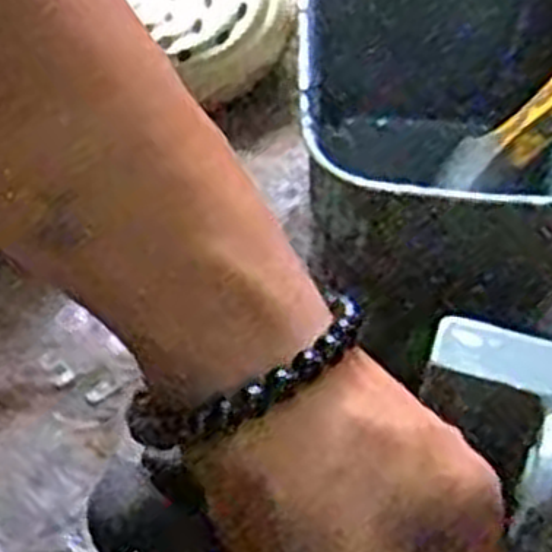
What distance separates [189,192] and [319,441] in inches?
2.50

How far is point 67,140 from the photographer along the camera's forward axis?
23.3 centimetres

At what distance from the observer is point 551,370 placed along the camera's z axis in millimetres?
359

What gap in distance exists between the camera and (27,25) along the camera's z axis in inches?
8.81

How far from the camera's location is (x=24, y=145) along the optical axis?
0.762ft

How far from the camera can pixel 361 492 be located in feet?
0.86

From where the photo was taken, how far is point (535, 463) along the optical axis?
0.35 meters

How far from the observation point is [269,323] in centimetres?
25.5

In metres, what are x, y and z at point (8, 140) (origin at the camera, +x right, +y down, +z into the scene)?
(-0.053, -0.027, 0.232)

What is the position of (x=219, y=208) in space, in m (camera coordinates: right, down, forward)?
(-0.012, -0.015, 0.249)

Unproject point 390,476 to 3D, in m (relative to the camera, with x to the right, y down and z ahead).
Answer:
(0.027, 0.048, 0.266)

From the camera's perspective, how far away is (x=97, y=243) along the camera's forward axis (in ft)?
0.79

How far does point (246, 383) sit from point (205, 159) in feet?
0.16

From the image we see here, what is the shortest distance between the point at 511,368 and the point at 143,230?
0.532 feet

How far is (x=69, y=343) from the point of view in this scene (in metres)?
0.52

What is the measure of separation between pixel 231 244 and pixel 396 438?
6.2 centimetres
